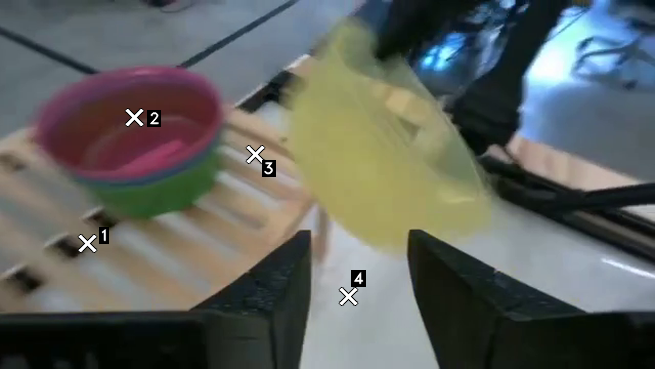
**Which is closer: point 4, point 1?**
point 1

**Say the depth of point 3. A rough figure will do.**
12 inches

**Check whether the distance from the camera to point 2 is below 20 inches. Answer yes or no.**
yes

